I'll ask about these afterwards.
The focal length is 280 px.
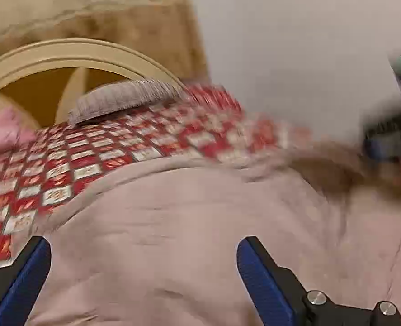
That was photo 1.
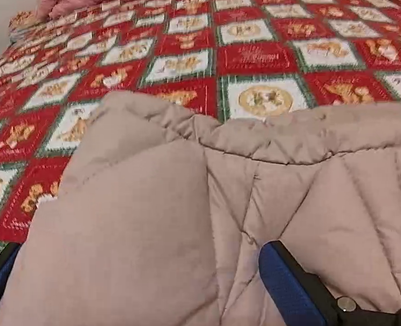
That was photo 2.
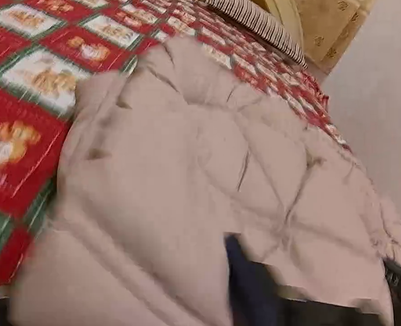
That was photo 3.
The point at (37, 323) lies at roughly 0.06 m from the camera.
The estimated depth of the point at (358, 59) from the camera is 1.61 m.
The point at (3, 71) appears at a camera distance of 0.15 m.
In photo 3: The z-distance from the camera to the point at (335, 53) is 1.62 m.
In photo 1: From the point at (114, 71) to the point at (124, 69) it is 0.06 m.
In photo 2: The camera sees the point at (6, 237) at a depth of 0.18 m.
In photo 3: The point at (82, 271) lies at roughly 0.07 m from the camera.
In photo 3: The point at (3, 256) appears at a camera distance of 0.08 m.
